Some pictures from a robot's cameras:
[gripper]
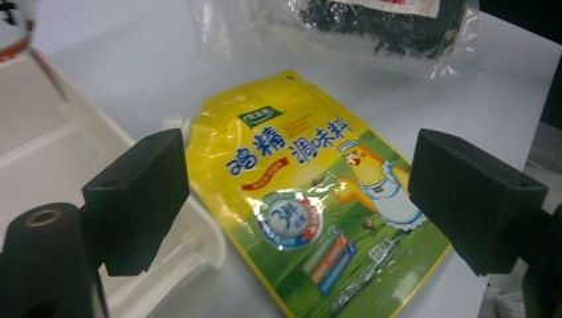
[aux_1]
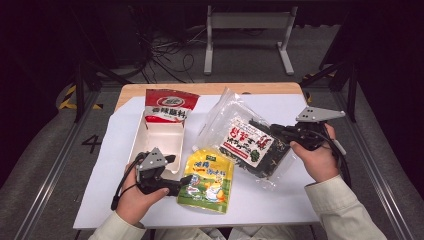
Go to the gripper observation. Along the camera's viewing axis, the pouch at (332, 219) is 18 cm out.
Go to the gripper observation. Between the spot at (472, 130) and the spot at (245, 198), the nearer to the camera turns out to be the spot at (245, 198).
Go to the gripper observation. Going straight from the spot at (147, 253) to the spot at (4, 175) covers 20 cm.
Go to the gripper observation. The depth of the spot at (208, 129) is 22 cm.
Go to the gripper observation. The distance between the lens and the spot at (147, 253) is 7 cm.
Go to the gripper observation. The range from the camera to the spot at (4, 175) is 20 cm.
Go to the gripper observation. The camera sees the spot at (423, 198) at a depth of 9 cm.
